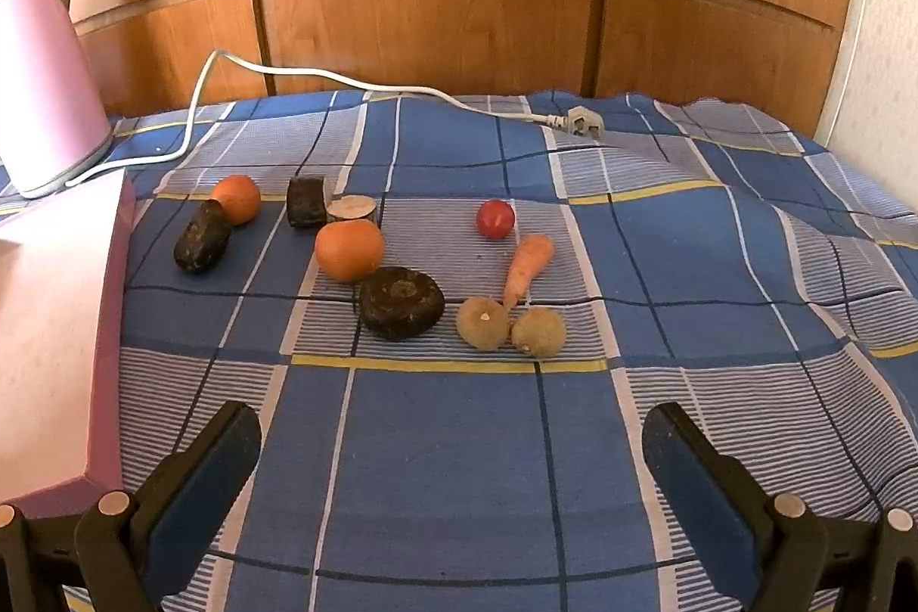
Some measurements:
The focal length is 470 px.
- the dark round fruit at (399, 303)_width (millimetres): 46
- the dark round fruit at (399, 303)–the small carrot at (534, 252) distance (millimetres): 90
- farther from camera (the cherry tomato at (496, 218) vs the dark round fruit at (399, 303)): cherry tomato
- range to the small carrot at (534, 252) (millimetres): 277
